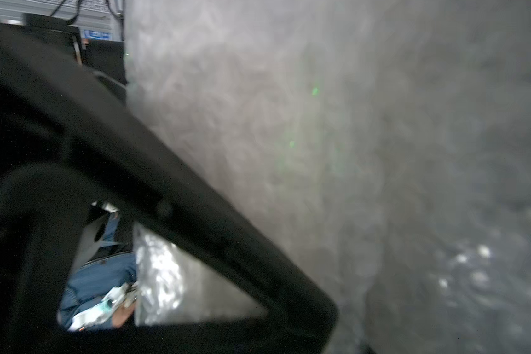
Q: What is the separation between the fingertips and the wrap at (354, 348)? No need to be exact.
A: The straight-line distance between the gripper tips and the wrap at (354, 348) is 2 inches.
